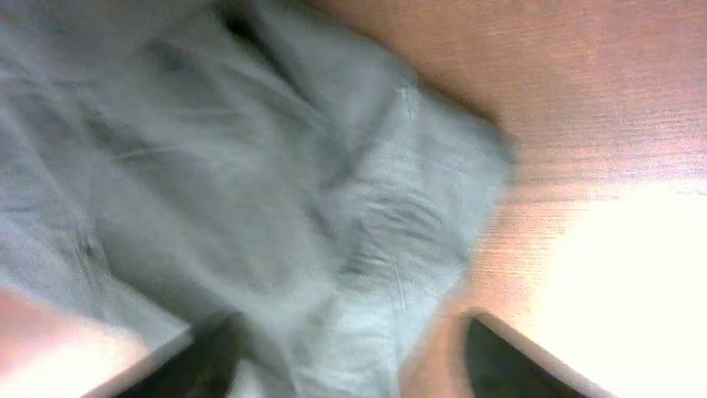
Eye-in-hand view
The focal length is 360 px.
- The spot at pixel (423, 285) closer than the spot at pixel (513, 30)?
- no
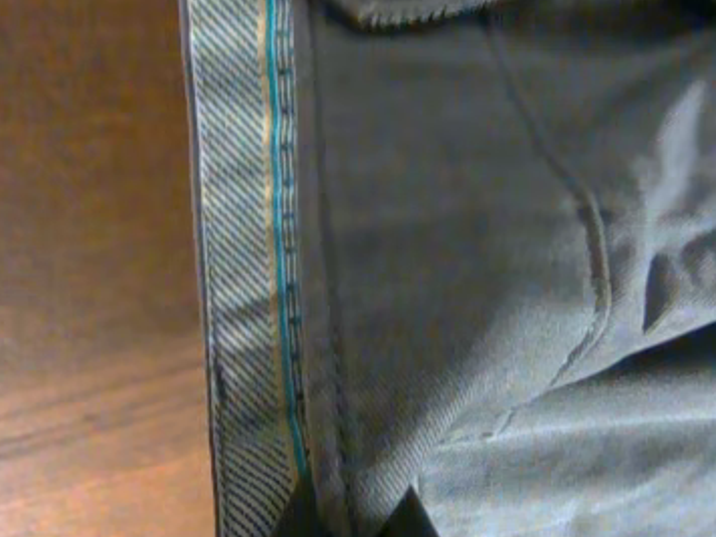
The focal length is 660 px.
- The spot at pixel (180, 11) closer than the spot at pixel (680, 127)?
- yes
